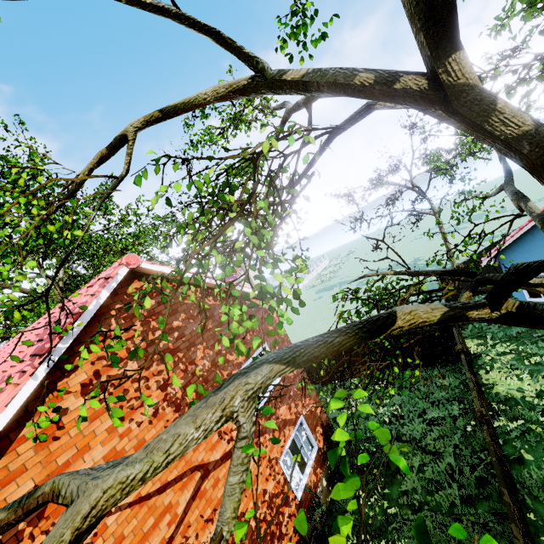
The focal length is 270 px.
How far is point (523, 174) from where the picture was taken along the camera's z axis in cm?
6228

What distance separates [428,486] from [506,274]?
9.57m

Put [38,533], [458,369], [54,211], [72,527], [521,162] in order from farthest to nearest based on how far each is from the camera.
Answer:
[458,369], [54,211], [38,533], [521,162], [72,527]

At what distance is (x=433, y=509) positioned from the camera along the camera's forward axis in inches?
307

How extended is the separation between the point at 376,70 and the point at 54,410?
6.65 m

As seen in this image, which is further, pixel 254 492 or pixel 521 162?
pixel 254 492

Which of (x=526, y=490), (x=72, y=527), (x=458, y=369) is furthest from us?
(x=458, y=369)

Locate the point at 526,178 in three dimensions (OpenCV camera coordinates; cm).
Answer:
(5130, -1876, 5481)

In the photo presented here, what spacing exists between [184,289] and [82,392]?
3411 millimetres

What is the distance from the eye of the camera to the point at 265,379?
183cm

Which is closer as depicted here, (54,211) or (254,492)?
(54,211)

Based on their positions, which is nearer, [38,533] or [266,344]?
[38,533]

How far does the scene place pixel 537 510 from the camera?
22.2ft

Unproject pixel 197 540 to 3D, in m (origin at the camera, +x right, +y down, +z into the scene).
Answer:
(-1.54, 5.56, 5.64)

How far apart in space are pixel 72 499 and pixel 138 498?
4991 millimetres

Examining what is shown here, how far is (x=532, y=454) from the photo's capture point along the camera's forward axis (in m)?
7.99

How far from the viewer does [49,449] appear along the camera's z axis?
14.3ft

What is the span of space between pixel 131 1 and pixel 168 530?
8.04 metres

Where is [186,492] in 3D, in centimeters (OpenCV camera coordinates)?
(-182, 470, 580)

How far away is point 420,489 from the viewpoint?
8.46 metres

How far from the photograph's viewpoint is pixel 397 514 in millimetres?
8086

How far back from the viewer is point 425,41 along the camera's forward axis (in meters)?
2.60

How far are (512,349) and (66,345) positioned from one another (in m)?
16.4
